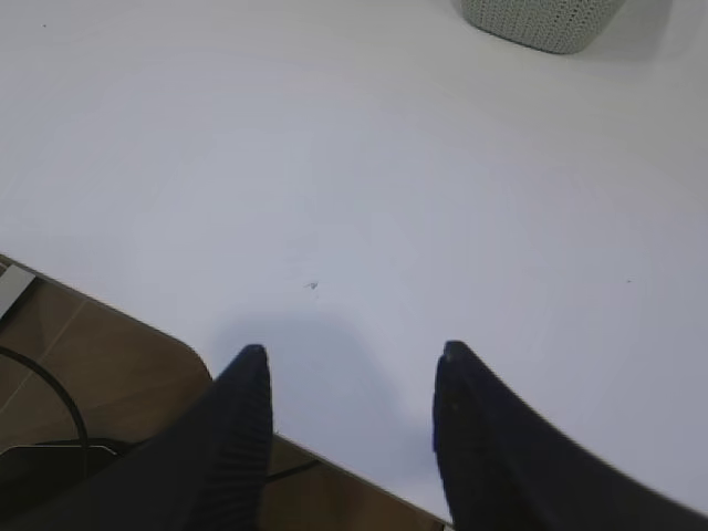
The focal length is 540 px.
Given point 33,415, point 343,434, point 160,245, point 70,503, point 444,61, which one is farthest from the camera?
point 33,415

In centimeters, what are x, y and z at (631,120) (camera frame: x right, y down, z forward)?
(22.9, -10.4, 45.6)

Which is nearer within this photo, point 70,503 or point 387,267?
point 70,503

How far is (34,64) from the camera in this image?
462 mm

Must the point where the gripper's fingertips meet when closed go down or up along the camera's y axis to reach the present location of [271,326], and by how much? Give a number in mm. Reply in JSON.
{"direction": "down", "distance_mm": 29}

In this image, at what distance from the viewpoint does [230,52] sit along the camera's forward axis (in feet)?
1.566

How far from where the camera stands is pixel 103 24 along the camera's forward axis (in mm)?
488

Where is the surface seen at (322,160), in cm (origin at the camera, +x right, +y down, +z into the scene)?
(-2.6, -6.5, 42.5)

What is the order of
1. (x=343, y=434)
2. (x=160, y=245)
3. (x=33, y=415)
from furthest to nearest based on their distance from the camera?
(x=33, y=415) → (x=160, y=245) → (x=343, y=434)

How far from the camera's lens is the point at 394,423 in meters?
0.331

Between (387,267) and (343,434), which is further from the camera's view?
(387,267)

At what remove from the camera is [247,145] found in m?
0.429

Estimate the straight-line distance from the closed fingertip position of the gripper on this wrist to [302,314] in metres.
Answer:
0.245

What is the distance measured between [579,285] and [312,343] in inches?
7.45

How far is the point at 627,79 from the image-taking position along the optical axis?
0.480 m

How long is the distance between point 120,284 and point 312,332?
0.442 ft

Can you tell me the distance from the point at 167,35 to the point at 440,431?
469 millimetres

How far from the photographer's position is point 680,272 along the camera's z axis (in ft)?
1.274

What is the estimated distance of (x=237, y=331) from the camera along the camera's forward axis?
14.00 inches

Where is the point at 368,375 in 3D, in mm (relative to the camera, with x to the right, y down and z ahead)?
(8, 83, 344)

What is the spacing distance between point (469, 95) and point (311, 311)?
236 millimetres

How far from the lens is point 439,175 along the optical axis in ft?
1.384

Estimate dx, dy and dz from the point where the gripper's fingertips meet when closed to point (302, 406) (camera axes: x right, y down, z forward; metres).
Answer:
(-0.032, 0.074, 0.212)

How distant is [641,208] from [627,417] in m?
0.161

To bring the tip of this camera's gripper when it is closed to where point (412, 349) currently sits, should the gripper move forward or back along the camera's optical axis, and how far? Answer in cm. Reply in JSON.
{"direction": "forward", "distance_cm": 23.2}

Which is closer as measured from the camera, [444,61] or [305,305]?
[305,305]

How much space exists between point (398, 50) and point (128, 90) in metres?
0.233
